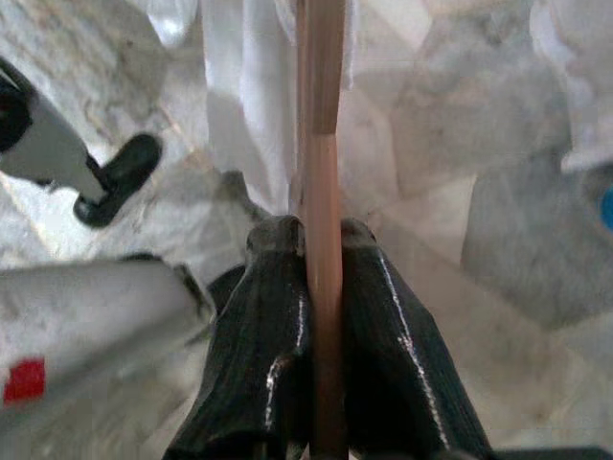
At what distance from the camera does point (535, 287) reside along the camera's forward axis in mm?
682

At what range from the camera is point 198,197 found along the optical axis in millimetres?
671

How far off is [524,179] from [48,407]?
75.3 centimetres

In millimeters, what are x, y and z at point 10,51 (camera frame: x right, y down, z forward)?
(-535, -319, 694)

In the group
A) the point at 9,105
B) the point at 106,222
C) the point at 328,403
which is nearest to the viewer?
the point at 328,403

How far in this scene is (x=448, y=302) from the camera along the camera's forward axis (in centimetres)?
67.8

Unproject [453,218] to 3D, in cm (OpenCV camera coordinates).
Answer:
(26.1, -1.6, 69.1)

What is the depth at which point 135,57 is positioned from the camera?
2.284ft

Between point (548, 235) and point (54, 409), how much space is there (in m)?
0.754

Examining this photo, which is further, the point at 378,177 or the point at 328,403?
the point at 378,177

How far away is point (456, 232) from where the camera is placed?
2.261 feet

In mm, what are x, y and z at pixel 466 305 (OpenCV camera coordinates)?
(279, 135, 678)

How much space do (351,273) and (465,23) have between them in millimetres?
837

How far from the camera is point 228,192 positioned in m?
0.673

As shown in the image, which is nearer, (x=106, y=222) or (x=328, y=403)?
(x=328, y=403)

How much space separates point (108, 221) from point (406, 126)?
0.553 m

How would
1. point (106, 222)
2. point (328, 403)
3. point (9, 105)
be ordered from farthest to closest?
point (106, 222) > point (9, 105) > point (328, 403)

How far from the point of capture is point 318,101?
65 millimetres

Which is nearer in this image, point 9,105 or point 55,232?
point 9,105

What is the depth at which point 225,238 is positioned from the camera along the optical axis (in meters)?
0.664

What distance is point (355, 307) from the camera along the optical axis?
6.1 centimetres

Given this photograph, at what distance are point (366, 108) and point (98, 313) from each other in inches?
24.16

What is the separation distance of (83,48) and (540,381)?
3.284ft
